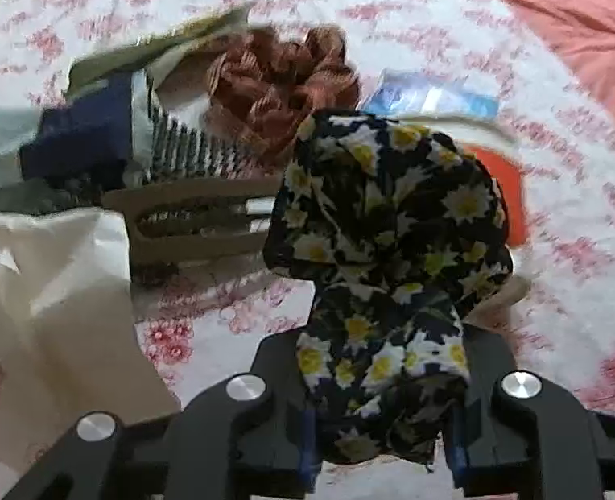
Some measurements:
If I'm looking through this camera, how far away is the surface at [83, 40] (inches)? Its depth is about 12.8 in.
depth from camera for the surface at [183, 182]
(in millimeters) It's 200 mm away.
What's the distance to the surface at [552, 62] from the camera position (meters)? Around 0.334 m.
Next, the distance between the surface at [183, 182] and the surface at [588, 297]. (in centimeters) About 18.9 cm apart.
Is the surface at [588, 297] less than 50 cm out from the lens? Yep
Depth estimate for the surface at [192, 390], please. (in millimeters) I'd say 179 mm.
